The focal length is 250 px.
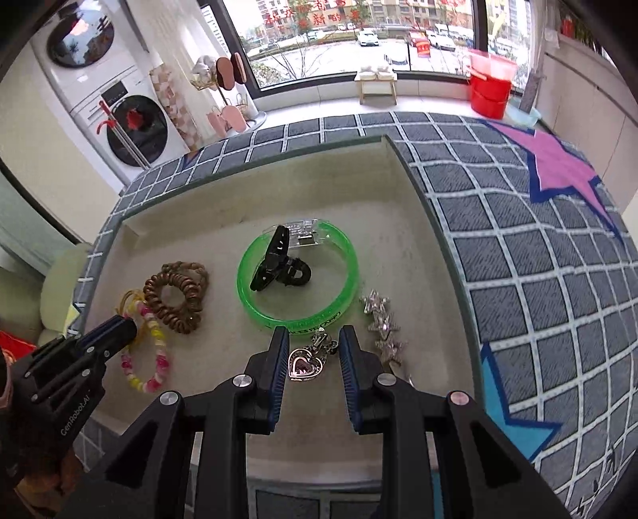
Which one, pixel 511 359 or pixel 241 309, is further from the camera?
pixel 241 309

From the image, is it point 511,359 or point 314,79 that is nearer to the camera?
point 511,359

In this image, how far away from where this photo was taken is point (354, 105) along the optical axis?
135.9 centimetres

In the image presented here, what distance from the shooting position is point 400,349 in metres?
0.12

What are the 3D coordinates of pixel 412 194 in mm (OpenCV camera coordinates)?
(62, -49, 138)

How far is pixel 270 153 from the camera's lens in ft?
0.80

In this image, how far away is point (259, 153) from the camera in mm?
249

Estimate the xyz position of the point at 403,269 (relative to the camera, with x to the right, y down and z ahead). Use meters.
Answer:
(0.055, -0.002, 0.143)

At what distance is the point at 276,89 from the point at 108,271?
1872 mm

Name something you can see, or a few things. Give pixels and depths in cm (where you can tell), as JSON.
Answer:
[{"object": "small heart pendant", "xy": [304, 365], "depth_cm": 12.3}, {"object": "green bangle", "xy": [255, 303]}]

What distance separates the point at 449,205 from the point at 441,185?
23 mm

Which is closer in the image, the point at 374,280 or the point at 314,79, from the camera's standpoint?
the point at 374,280

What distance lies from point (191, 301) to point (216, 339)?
0.03m

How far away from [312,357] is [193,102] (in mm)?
1896

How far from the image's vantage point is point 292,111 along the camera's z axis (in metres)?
1.50

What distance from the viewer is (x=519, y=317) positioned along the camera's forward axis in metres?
0.11

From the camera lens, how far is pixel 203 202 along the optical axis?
200 mm

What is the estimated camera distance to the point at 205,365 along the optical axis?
0.456ft
